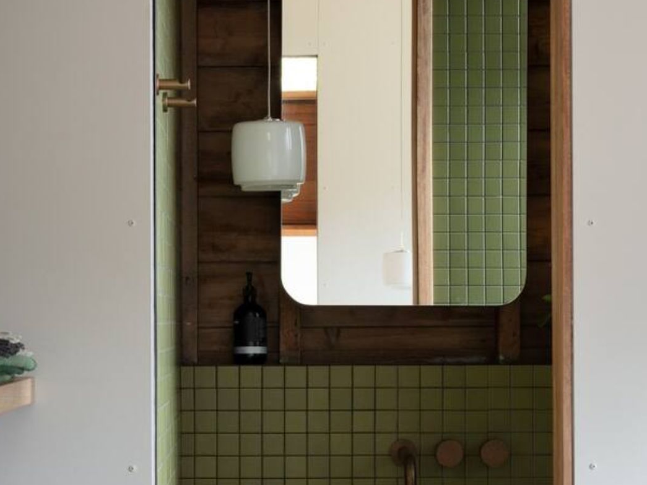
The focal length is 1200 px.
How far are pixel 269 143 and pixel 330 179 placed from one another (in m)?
0.22

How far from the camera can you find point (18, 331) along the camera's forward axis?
7.02 ft

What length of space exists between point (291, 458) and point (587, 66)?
1.13 metres

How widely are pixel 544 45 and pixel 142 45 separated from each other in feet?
3.54

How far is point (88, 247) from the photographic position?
2.15m

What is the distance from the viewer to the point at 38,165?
7.10 ft

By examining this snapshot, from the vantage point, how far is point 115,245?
215 cm

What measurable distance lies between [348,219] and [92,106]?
2.57 feet

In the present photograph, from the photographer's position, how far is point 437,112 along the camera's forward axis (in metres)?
2.80

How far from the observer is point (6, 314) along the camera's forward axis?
2145 millimetres

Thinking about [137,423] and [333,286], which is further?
[333,286]

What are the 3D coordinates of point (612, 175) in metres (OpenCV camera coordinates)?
(0.54, -0.12, 2.23)

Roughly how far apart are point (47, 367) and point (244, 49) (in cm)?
99

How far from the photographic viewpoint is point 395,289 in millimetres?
2766

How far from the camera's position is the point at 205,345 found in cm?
279

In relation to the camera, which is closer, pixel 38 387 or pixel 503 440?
pixel 38 387

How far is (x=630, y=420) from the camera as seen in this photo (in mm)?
2205

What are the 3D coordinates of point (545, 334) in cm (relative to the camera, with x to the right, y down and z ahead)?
(52, 22, 281)

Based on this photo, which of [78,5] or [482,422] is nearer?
[78,5]

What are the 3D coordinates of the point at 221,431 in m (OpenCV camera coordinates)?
(-0.24, 0.44, 2.75)

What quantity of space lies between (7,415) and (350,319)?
0.93 meters
